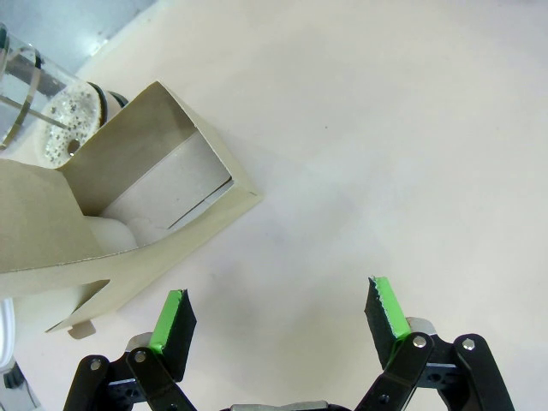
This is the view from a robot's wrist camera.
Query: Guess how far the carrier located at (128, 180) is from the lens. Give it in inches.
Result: ~9.8 inches
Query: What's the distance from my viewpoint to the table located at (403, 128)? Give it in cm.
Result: ~23.7 centimetres
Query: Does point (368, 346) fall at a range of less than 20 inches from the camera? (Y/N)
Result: Y
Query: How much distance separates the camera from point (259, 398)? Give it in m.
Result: ~0.230 metres
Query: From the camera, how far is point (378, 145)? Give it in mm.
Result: ~238 millimetres
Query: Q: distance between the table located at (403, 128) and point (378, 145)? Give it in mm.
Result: ~28 millimetres
